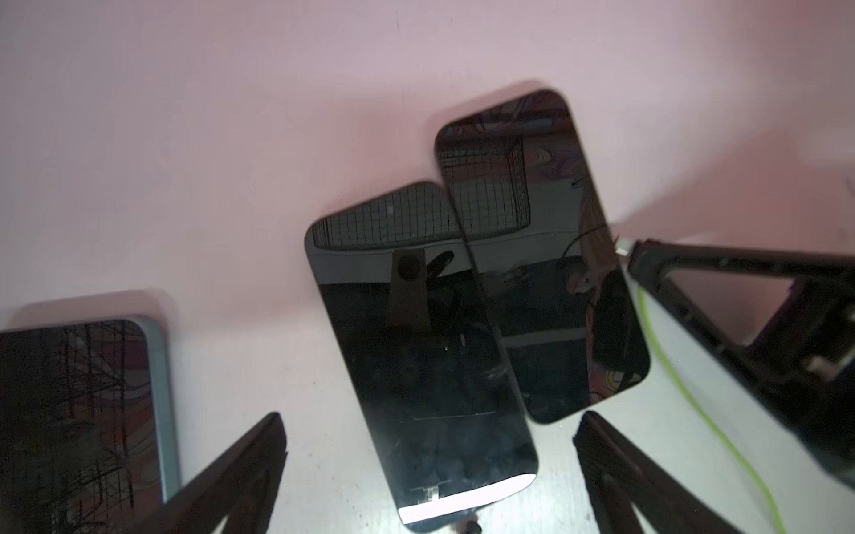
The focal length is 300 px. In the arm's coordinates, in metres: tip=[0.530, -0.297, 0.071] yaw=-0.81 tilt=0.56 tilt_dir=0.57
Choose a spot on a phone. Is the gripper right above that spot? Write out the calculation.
Phone: pixel (429, 371)
Spot straight below the gripper: (417, 384)
Gap right in the picture ≈ 0.006 m
Gap up in the picture ≈ 0.006 m
Picture right, in the arm's axes = (cos(yaw), sin(yaw)) = (cos(-0.81), sin(-0.81)) = (0.689, -0.724)
Picture up, in the arm's axes = (-sin(yaw), cos(yaw)) = (0.724, 0.689)
Move = gap right * picture right + gap up * picture up = 0.006 * (0.689, -0.724) + 0.006 * (0.724, 0.689) = (0.008, 0.000) m
Goal = tip + move = (0.530, -0.297) + (0.008, 0.000) = (0.538, -0.297) m
Distance to move = sqrt(0.008^2 + 0.000^2) = 0.008 m
Lined up (within 0.02 m)? 0.008 < 0.02, so yes
